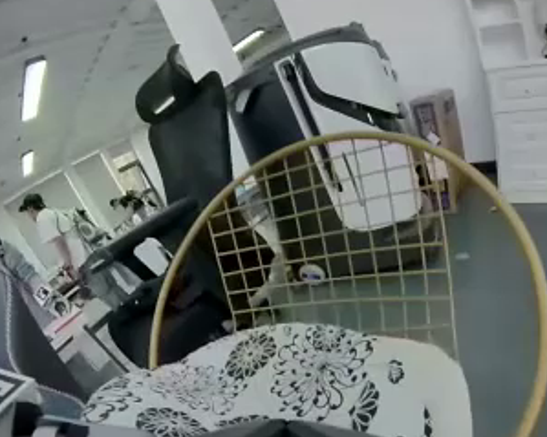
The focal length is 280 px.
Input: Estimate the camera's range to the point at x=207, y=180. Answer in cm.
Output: 84.5 cm
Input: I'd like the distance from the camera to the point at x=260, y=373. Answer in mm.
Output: 365 mm
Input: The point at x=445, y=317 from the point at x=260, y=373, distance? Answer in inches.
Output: 30.9 in
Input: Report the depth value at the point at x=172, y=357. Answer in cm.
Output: 58.8 cm
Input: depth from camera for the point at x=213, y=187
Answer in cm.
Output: 83.2 cm
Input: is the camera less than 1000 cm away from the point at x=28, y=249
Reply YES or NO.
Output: YES
